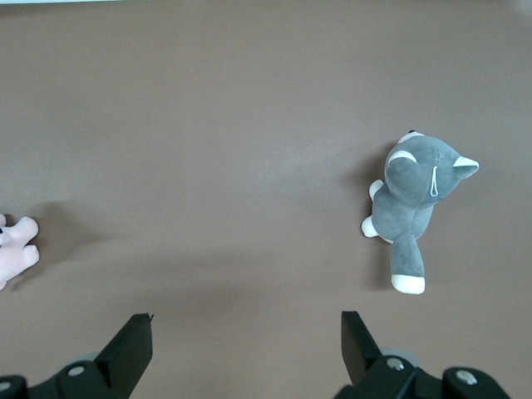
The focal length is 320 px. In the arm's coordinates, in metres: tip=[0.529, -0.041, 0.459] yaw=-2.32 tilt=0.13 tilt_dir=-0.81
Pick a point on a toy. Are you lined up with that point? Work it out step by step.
Toy: pixel (424, 169)
Going straight down, the gripper lands at: (258, 234)
Gap right in the picture ≈ 0.255 m
Gap up in the picture ≈ 0.108 m
Picture right, in the arm's axes = (cos(yaw), sin(yaw)) = (cos(-2.32), sin(-2.32)) = (-0.681, -0.732)
Picture up, in the arm's axes = (-sin(yaw), cos(yaw)) = (0.732, -0.681)
Move = gap right · picture right + gap up · picture up = 0.255 · (-0.681, -0.732) + 0.108 · (0.732, -0.681) = (-0.095, -0.260) m
Target = tip + move = (0.529, -0.041) + (-0.095, -0.260) = (0.434, -0.301) m
Length of the move = √((-0.095)² + (-0.260)²) = 0.277 m
Lined up (within 0.02 m)? 0.277 ≥ 0.02, so no
